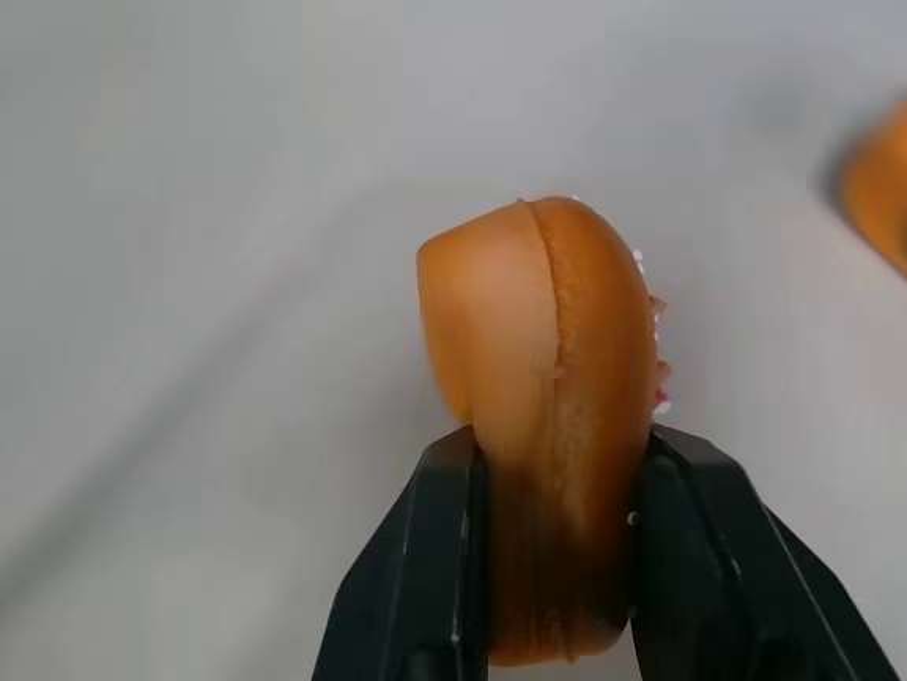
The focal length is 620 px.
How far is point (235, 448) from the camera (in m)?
0.116
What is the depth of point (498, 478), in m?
0.078
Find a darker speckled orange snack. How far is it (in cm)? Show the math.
Position in the image: (544, 316)
Edges: (515, 203), (608, 647)
Apparent span = √((608 - 515)² + (647 - 203)²) = 454 px
Actual span ≈ 6.2 cm
Distance from the camera = focal length · actual span / apparent span = 620 · 6.2 / 454 = 8.5 cm
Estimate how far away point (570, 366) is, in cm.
7.7
